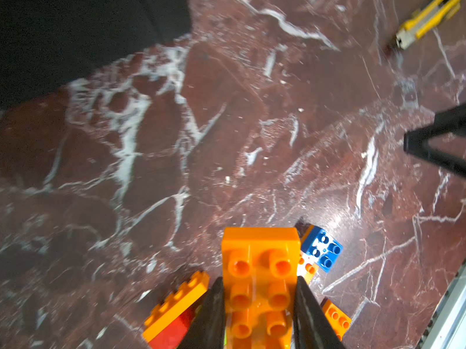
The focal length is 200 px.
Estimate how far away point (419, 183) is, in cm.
27.1
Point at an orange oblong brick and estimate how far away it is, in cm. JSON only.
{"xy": [166, 311], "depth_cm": 18.0}
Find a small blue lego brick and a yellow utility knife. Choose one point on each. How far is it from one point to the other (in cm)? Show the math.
Small blue lego brick: pixel (320, 246), depth ~ 21.0 cm
Yellow utility knife: pixel (427, 17), depth ~ 27.7 cm
Gap in the image plane ~ 32.9 cm
Depth gap = 27.7 - 21.0 = 6.7 cm
Straight-line distance = sqrt(gap in the image plane**2 + depth gap**2) = sqrt(32.9**2 + 6.7**2) = 33.6 cm
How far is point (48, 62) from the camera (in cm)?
17.8
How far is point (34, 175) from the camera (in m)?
0.20
